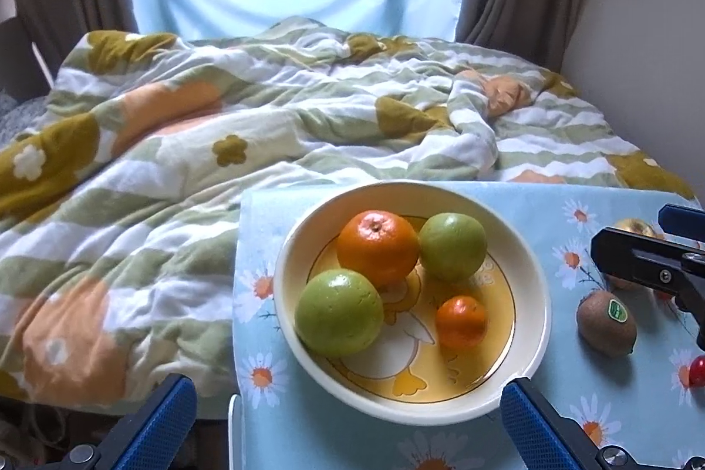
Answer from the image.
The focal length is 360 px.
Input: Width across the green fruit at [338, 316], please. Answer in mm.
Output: About 52 mm.
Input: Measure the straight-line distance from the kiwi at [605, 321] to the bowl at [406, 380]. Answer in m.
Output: About 0.168 m.
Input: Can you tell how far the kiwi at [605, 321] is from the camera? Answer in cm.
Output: About 23.3 cm.
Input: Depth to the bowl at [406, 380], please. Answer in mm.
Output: About 231 mm.
